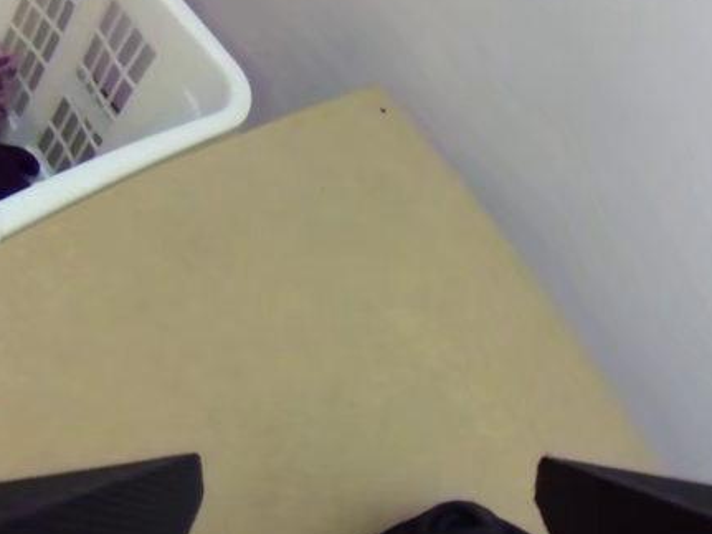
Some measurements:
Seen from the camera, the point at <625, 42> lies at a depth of 42.4 cm.
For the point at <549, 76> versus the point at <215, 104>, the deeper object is the point at <549, 76>.
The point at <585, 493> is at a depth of 8.3 cm.
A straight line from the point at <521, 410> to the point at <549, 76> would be 29.5 cm long.
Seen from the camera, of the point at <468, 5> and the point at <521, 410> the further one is the point at <468, 5>.
